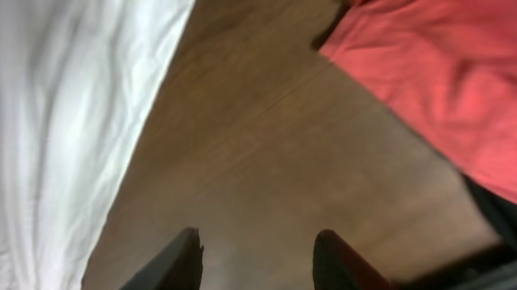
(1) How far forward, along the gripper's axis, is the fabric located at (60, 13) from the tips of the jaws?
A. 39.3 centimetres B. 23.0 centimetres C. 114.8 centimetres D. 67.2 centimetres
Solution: B. 23.0 centimetres
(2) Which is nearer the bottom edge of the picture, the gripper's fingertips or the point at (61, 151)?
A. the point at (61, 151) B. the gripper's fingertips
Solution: B. the gripper's fingertips
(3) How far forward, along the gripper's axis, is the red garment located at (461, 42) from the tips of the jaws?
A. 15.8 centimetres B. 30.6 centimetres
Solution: A. 15.8 centimetres
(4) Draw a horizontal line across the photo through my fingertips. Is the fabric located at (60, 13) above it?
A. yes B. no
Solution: A. yes
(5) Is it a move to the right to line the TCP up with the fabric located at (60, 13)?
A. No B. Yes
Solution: A. No
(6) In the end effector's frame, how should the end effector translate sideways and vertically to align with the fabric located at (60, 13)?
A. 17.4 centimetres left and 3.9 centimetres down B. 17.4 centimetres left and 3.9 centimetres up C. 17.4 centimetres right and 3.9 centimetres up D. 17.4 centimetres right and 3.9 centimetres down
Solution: B. 17.4 centimetres left and 3.9 centimetres up
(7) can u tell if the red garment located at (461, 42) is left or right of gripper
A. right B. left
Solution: A. right
